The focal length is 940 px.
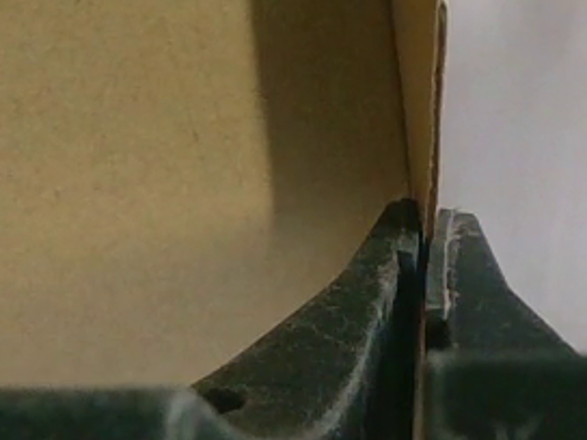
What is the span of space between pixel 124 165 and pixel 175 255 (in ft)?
0.06

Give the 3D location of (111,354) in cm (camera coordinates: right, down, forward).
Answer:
(-3.1, 2.3, 17.9)

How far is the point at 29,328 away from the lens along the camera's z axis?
17.5 cm

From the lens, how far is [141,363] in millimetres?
181

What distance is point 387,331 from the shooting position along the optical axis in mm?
97

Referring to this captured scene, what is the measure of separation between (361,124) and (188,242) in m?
0.04

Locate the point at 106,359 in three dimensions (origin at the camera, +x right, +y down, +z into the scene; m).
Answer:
(-0.032, 0.024, 0.179)

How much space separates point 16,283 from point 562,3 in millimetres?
370

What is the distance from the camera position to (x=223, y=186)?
0.17 m

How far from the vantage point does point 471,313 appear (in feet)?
0.32

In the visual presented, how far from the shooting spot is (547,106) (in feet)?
1.62

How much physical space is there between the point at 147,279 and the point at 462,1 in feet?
1.14

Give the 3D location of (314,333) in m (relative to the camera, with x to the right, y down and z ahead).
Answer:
(0.002, 0.011, 0.097)

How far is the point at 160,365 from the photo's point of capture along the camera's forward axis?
0.595ft

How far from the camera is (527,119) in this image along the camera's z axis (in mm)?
500

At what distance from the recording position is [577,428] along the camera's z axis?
0.03 metres
